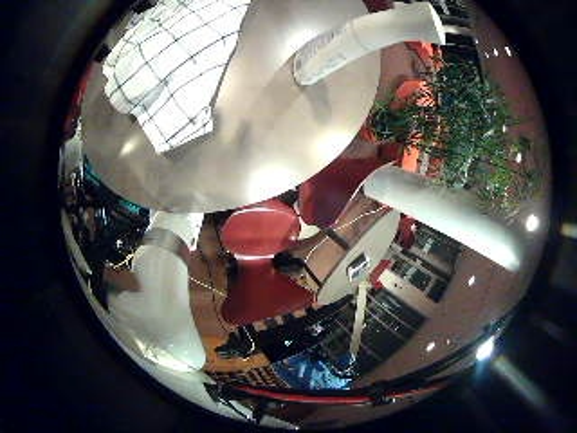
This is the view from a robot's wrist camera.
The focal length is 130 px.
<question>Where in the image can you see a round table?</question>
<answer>(262, 136)</answer>
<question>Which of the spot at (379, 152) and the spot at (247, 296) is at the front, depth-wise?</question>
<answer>The spot at (247, 296).</answer>
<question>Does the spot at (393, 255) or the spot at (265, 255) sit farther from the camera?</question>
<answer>The spot at (393, 255).</answer>
